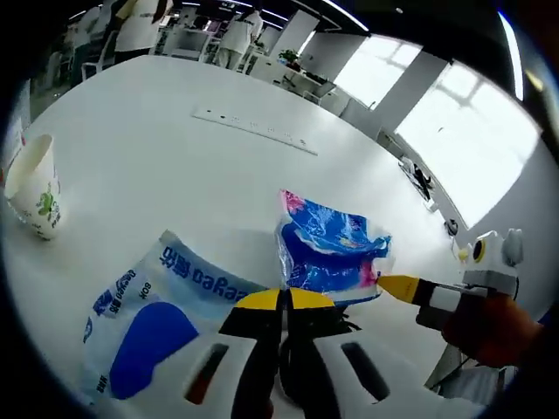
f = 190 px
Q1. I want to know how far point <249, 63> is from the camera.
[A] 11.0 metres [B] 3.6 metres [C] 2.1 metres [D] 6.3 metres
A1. [C]

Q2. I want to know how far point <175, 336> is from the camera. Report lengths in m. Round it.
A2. 0.1 metres

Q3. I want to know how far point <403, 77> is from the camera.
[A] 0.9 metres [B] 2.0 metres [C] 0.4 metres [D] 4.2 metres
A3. [B]

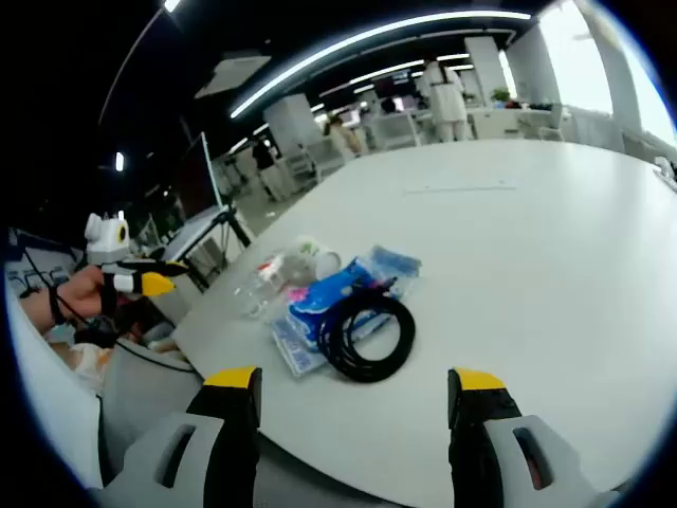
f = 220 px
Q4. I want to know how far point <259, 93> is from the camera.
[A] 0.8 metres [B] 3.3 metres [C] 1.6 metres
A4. [B]

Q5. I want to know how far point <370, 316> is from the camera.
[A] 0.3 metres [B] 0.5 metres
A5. [A]

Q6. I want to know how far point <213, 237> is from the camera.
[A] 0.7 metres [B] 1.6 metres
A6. [B]

